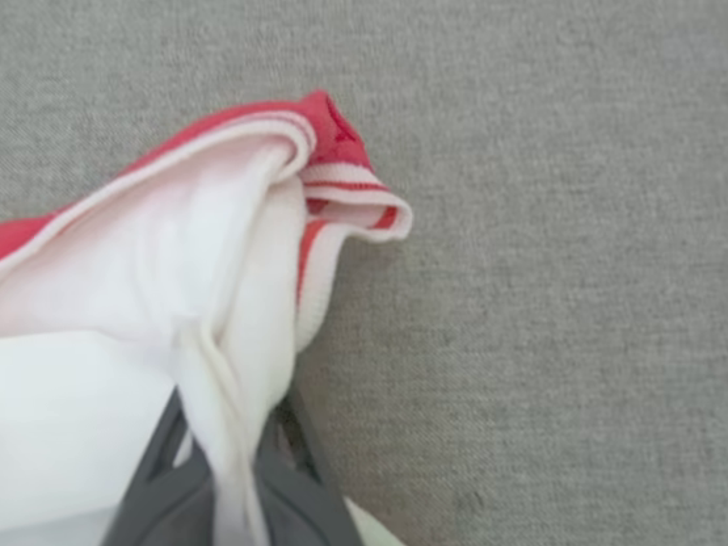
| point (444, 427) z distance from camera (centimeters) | 16 |
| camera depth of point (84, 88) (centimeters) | 18 |
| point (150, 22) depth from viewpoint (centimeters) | 19 |
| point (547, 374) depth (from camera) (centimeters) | 16 |
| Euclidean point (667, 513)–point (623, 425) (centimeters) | 2 |
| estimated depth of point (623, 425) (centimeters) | 16 |
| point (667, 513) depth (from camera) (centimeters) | 16 |
